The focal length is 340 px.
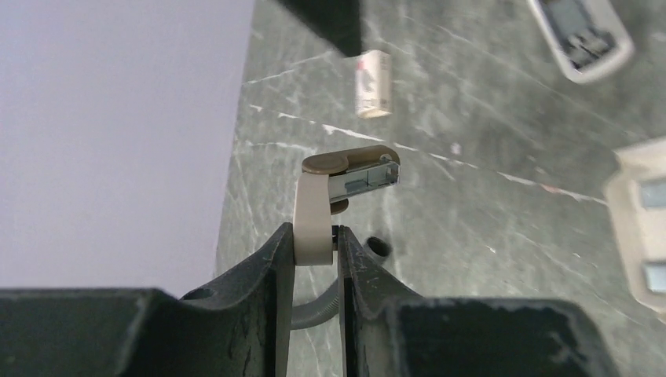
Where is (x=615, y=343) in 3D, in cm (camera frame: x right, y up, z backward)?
(14.5, -7.8, -17.2)

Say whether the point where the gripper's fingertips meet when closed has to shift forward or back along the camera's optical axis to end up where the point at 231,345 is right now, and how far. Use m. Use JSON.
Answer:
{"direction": "back", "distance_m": 0.097}

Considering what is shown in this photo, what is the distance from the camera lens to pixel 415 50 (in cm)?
28.5

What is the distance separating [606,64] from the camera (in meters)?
0.172

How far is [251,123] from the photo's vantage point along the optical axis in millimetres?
549

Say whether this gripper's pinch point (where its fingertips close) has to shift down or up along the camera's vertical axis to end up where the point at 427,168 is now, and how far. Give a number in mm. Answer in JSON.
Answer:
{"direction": "up", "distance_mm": 35}

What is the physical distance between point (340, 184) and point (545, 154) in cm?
12.6

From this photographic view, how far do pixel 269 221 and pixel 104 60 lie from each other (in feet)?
1.089

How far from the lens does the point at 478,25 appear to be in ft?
0.787

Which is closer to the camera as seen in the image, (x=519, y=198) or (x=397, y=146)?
(x=519, y=198)

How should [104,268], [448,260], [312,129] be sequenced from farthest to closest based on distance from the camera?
[104,268] > [312,129] > [448,260]

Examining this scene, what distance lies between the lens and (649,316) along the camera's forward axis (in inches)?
6.38

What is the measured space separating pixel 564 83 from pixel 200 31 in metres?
0.524

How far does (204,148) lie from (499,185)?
1.665ft

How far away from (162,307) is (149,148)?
0.592 metres

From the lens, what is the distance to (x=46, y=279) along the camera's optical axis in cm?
52.3

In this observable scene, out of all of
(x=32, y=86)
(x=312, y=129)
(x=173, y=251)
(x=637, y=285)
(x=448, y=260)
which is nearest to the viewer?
(x=637, y=285)

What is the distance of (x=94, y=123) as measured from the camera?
49.7cm

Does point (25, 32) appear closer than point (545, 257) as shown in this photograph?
No

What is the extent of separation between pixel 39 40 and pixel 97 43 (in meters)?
0.063

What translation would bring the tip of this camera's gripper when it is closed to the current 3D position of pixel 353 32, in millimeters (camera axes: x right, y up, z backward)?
(16, 92, -9)

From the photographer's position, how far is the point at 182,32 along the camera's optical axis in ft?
1.722

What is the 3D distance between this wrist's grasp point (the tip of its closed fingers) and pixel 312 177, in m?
0.031

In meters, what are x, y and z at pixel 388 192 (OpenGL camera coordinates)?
(0.050, -0.002, -0.303)

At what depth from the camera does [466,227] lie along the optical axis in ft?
0.791

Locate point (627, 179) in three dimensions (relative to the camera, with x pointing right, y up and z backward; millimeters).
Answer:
(146, 6, -165)
